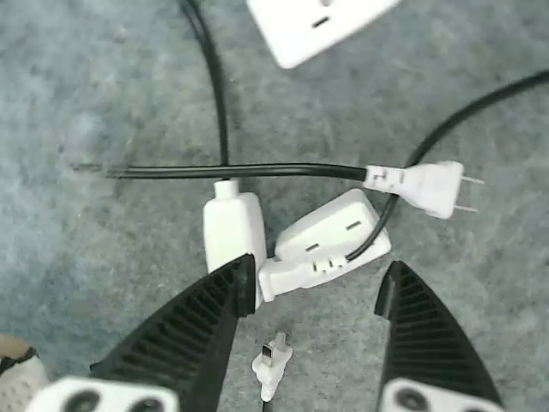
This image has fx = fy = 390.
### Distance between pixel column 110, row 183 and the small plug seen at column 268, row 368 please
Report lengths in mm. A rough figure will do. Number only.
127

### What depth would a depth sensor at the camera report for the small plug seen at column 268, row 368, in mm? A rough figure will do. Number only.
210

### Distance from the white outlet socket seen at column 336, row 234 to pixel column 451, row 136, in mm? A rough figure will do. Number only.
68

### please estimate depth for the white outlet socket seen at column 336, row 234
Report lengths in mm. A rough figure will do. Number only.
177

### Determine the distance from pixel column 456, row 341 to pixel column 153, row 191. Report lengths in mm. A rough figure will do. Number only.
149

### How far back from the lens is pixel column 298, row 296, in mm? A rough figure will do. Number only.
214

